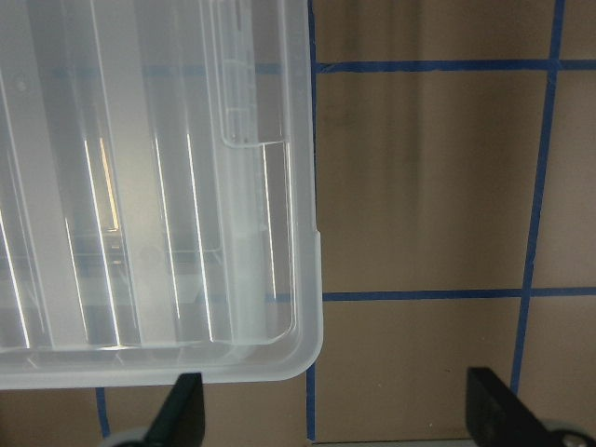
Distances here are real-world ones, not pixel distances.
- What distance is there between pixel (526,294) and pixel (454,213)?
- Approx. 12.9 centimetres
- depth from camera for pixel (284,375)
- Approx. 30.8 centimetres
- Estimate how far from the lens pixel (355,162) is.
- Approx. 44.0 centimetres
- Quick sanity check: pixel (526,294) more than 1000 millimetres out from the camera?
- No
